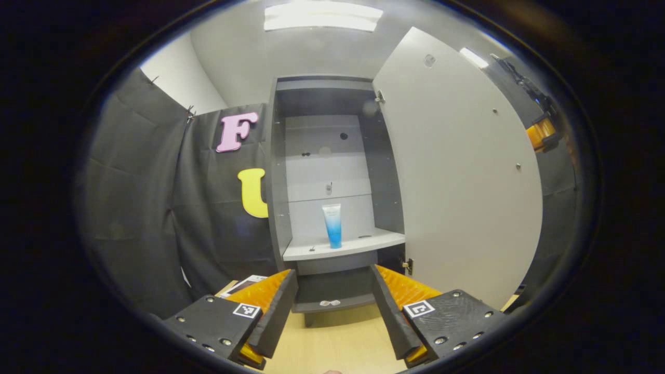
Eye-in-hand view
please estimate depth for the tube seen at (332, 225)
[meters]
About 0.452 meters.
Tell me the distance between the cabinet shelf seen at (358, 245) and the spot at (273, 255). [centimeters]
About 64.5 centimeters.
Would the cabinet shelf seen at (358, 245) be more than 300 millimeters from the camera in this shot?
Yes.
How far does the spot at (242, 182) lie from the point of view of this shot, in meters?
About 0.889 meters.
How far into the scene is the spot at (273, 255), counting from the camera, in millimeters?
About 856 millimeters.
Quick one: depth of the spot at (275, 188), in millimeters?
About 430 millimeters.
